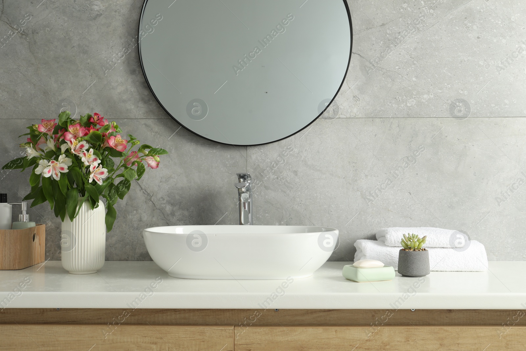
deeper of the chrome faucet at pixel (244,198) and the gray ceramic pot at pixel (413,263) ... chrome faucet
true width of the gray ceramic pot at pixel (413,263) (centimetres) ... 7.5
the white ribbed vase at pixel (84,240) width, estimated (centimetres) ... 11.5
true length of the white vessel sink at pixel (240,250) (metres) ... 0.433
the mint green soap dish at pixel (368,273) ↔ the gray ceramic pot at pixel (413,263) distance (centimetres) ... 13.1
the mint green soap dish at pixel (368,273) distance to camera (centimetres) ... 116.4
